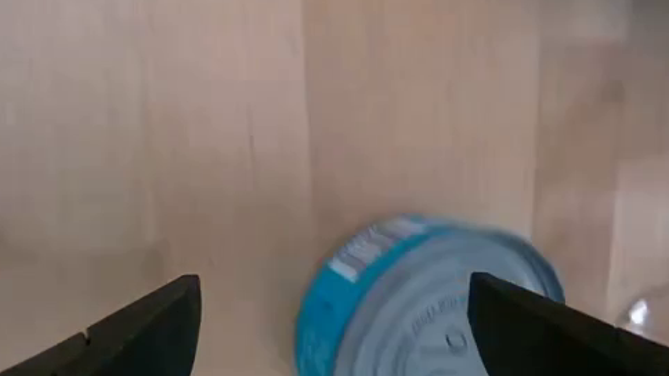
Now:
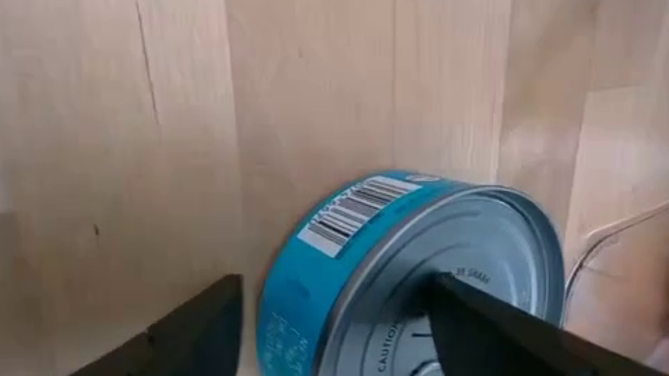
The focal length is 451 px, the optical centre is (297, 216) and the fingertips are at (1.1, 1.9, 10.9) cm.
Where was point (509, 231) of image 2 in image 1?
[513, 269]
